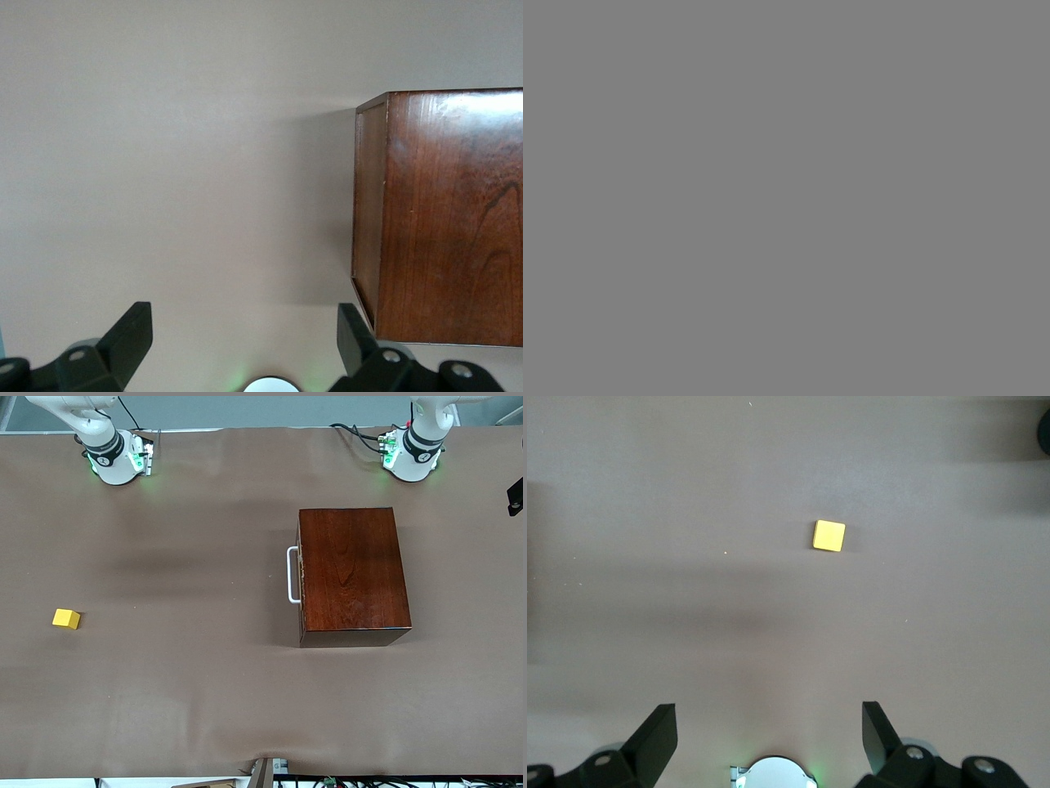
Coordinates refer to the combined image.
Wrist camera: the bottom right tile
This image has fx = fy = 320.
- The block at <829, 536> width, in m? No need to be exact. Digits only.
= 0.05
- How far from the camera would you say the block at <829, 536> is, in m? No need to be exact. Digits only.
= 0.57
